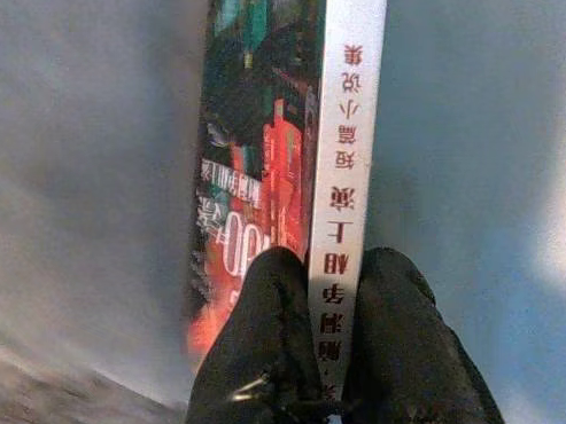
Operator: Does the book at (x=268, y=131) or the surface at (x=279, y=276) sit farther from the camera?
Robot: In this photo, of the book at (x=268, y=131) and the surface at (x=279, y=276), the more distant one is the book at (x=268, y=131).
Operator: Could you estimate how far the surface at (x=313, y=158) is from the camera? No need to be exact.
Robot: Looking through the camera, the surface at (x=313, y=158) is about 3 in away.
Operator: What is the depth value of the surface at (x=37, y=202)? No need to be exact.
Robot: The depth of the surface at (x=37, y=202) is 8 in.
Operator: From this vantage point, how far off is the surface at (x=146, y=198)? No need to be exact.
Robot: Seen from the camera, the surface at (x=146, y=198) lies at a depth of 9 in.
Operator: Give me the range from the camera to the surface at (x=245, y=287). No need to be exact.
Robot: The estimated depth of the surface at (x=245, y=287) from the camera is 3 in.
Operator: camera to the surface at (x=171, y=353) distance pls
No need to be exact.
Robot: The range from the camera to the surface at (x=171, y=353) is 9 in.
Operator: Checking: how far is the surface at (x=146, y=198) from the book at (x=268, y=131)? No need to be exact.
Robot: From the surface at (x=146, y=198) to the book at (x=268, y=131) it is 5 in.
